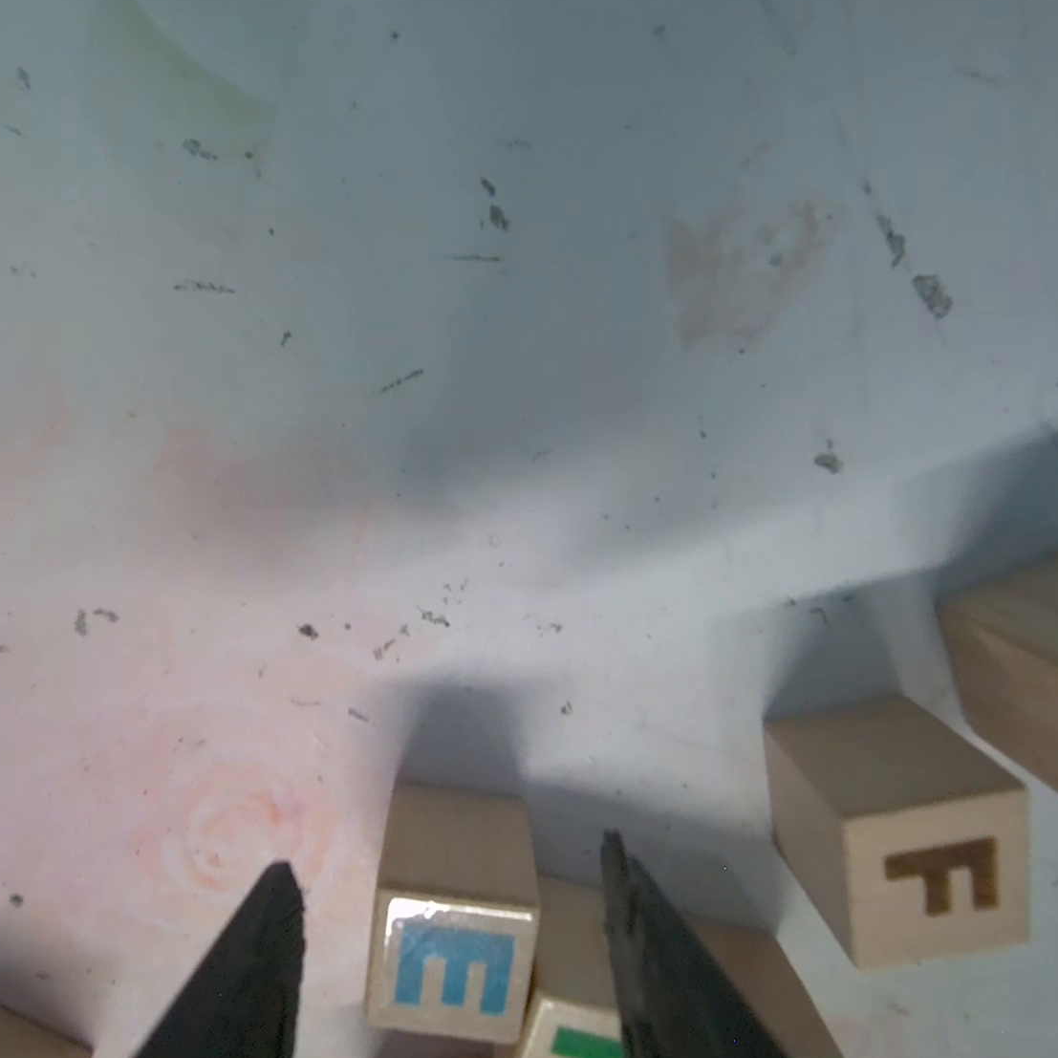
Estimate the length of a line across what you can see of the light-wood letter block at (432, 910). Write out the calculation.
Physical span: about 2.9 cm
Endpoints: (374, 903), (537, 924)
Span in the image = sqrt((537 - 374)^2 + (924 - 903)^2) = 164 px
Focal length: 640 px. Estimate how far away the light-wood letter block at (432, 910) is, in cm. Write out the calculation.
Distance = focal length * physical span / span in the image = 640 * 2.9 / 164 = 11.3 cm
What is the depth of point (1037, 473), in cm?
12.6
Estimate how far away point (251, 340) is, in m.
0.125
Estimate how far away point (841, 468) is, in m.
0.127
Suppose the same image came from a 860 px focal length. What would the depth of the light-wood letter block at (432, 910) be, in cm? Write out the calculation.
Distance = focal length * physical span / span in the image = 860 * 2.9 / 164 = 15.2 cm
